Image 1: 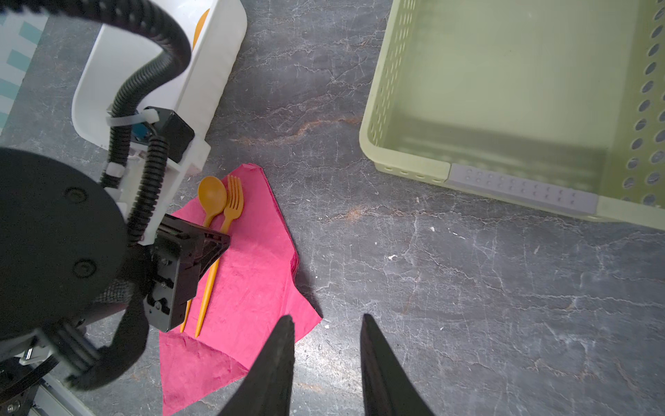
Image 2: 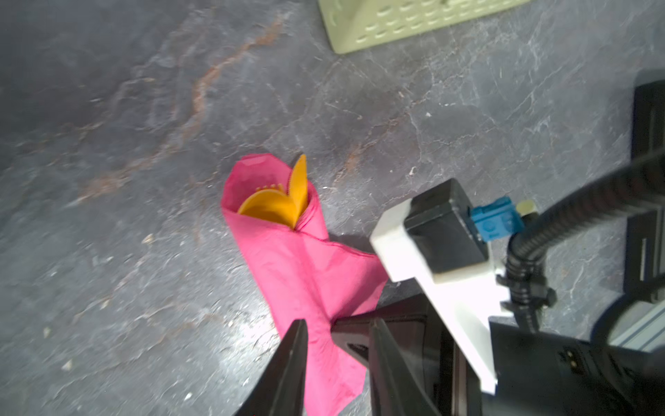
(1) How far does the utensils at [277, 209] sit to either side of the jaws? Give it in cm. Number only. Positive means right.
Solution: -4.0
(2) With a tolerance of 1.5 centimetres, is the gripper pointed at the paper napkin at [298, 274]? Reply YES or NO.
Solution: NO
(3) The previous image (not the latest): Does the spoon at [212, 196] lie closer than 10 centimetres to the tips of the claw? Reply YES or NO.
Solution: NO
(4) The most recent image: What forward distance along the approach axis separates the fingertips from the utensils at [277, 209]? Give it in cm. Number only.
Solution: 8.5
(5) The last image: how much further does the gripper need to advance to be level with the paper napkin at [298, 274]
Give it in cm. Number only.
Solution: 6.4
